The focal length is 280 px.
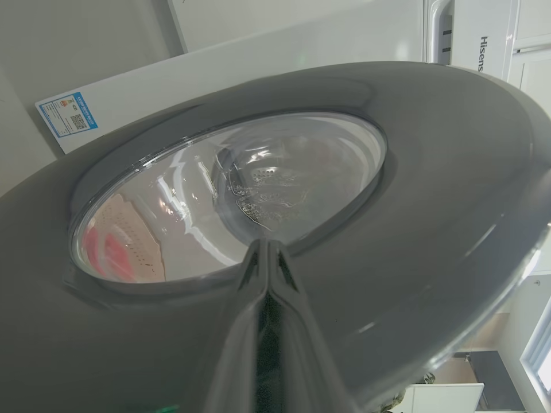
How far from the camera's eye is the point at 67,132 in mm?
442

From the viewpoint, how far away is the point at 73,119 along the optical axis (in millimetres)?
432

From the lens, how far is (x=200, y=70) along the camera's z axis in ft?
1.313

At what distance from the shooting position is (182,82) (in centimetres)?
40.6

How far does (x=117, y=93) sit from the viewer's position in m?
0.413
